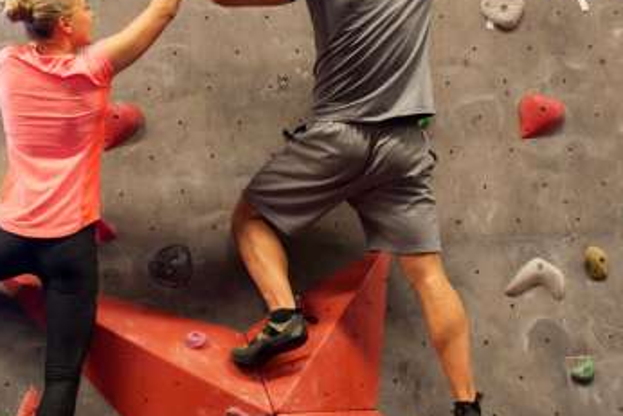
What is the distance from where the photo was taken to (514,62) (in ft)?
12.1

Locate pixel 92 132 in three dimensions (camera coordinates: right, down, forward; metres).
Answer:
(-0.52, -0.18, 3.22)

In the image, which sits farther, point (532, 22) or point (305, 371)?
point (532, 22)

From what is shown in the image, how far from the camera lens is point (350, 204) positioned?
344 centimetres

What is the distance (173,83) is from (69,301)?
0.74 meters

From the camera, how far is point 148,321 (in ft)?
10.9

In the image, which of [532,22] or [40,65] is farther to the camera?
[532,22]

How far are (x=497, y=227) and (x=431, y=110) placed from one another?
448mm

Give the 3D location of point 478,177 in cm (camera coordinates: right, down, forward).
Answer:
(44, -8, 359)

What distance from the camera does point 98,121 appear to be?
3223mm

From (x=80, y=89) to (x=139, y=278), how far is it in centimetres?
53

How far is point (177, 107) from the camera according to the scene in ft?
11.7

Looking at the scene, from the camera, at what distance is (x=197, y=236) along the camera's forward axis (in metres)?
3.47

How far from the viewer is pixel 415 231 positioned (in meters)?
3.27

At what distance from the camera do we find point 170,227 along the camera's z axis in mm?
3469

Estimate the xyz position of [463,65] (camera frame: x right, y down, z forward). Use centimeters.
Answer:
(41, -38, 369)

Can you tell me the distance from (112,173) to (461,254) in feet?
3.04

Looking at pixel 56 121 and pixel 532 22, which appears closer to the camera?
pixel 56 121

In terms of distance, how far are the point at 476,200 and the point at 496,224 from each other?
8 centimetres

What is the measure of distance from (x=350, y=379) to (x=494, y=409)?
399 millimetres

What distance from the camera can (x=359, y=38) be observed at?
3.23 m
